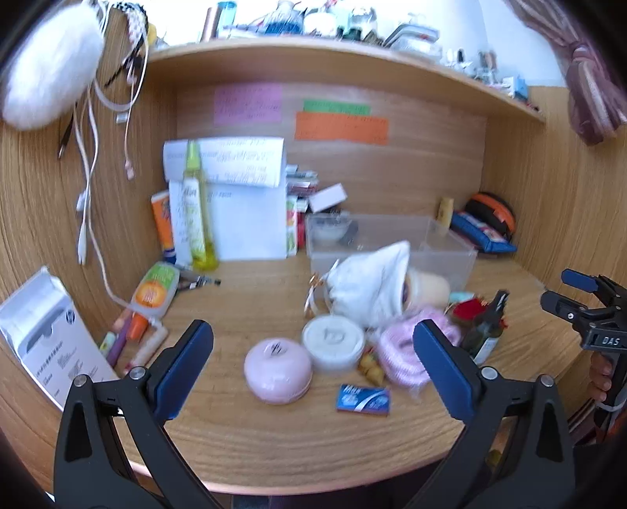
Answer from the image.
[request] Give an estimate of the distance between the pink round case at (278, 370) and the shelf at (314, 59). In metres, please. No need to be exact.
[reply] About 0.41 metres.
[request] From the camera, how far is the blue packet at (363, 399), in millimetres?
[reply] About 184 millimetres.
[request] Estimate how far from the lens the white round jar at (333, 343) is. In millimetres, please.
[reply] About 223 millimetres.
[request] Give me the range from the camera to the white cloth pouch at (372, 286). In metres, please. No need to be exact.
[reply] About 0.26 metres.
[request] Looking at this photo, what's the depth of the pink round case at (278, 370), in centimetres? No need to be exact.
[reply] About 18 centimetres.
